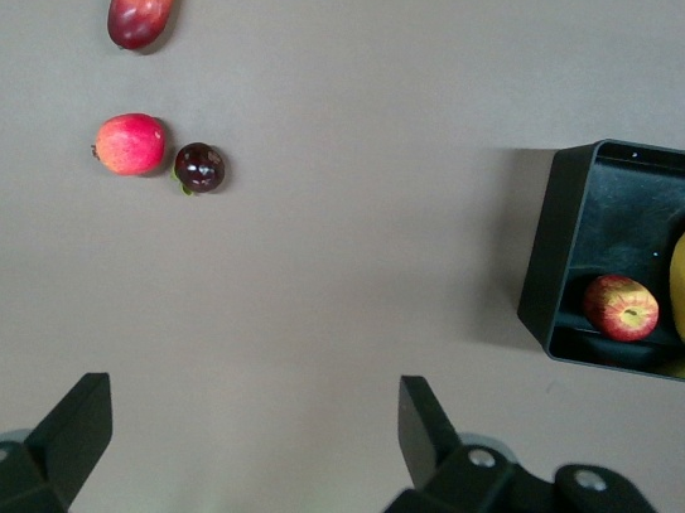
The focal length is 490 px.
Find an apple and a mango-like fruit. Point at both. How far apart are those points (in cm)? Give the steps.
Apple: at (621, 306), depth ~ 55.2 cm
Mango-like fruit: at (144, 0), depth ~ 55.3 cm
Gap in the image plane ~ 64.6 cm
Depth gap = 55.3 - 55.2 = 0.1 cm
Straight-line distance = sqrt(gap in the image plane**2 + depth gap**2) = sqrt(64.6**2 + 0.1**2) = 64.6 cm
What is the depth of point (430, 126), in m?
0.602
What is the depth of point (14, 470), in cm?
9.9
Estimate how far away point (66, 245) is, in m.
0.650
